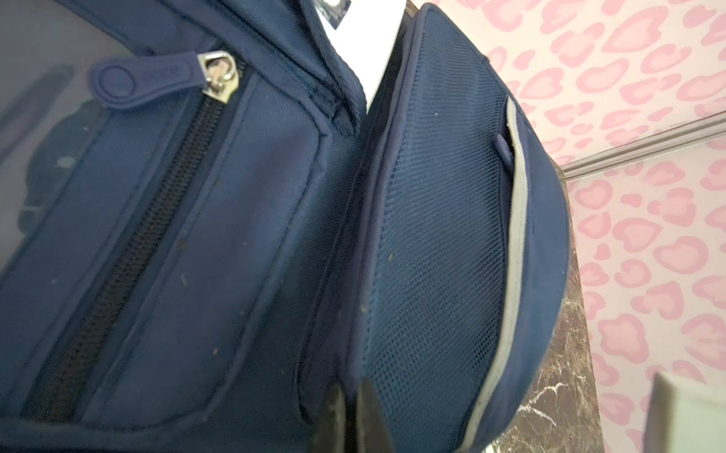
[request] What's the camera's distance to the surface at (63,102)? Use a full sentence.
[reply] Relative to the camera, the surface at (63,102) sits at a depth of 8.1 centimeters.
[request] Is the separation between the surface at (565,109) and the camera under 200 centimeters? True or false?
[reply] True.
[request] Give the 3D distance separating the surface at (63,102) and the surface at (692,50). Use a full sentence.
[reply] The real-world distance between the surface at (63,102) and the surface at (692,50) is approximately 78.0 centimeters.
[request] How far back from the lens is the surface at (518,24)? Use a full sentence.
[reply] From where the picture was taken, the surface at (518,24) is about 48.0 centimeters away.
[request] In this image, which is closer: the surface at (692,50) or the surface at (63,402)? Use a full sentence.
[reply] Between the surface at (692,50) and the surface at (63,402), the one more in the foreground is the surface at (63,402).
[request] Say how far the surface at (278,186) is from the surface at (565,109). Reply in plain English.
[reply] Straight-line distance, the surface at (278,186) to the surface at (565,109): 71.5 centimeters.
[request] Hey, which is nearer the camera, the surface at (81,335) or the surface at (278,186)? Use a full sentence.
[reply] Checking the surface at (81,335) against the surface at (278,186), the one with less depth is the surface at (81,335).
